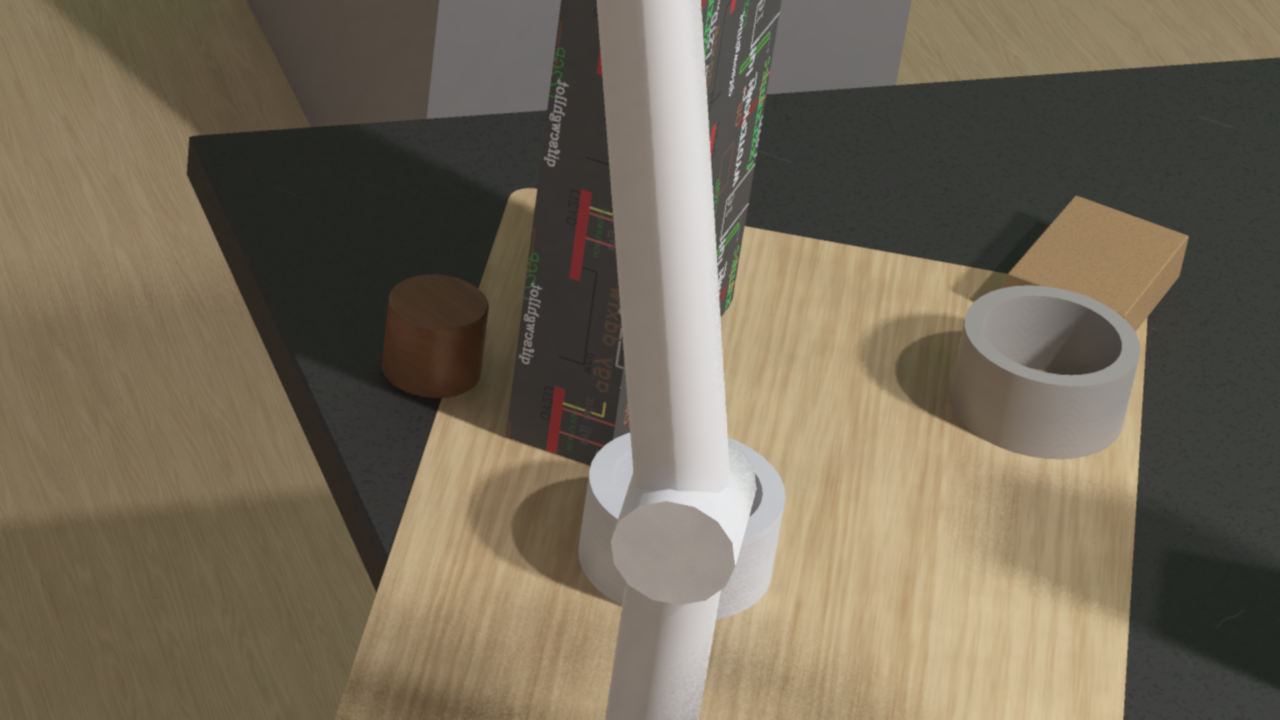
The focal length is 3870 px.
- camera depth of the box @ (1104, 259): 2.19 metres.
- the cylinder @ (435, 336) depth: 2.02 metres.
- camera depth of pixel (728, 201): 2.08 metres.
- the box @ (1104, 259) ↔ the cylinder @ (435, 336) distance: 0.41 metres.
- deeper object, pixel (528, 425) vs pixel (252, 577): Pixel (252, 577).
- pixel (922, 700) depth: 1.89 metres.
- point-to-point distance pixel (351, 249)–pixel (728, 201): 0.22 metres.
